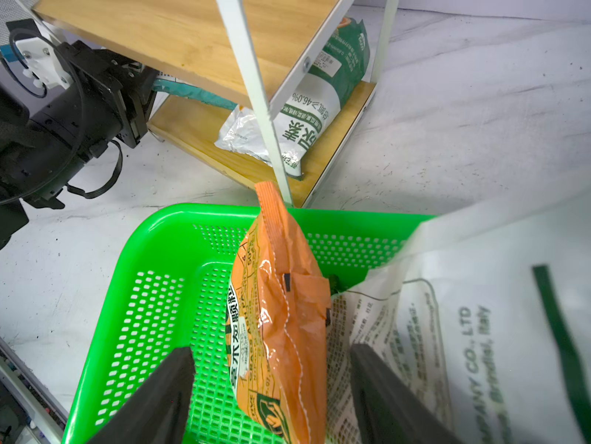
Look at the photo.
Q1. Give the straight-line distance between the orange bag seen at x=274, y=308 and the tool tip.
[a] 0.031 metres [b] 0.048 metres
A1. b

